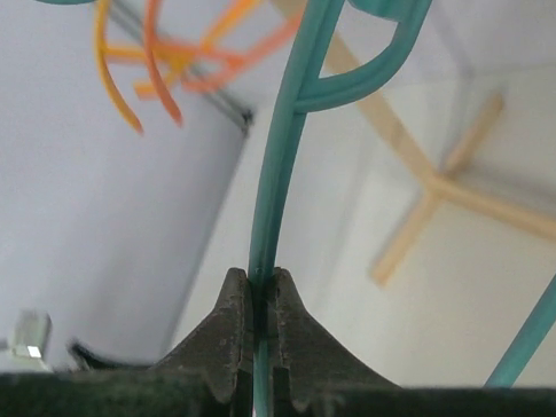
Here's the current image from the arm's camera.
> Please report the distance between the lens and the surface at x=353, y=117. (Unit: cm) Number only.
78.0
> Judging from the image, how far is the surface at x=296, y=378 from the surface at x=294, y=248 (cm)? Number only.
66.3
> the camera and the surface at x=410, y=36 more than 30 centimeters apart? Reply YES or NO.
NO
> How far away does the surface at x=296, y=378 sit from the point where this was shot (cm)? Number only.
7.1
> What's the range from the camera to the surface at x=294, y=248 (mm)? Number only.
733
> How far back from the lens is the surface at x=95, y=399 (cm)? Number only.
3.2
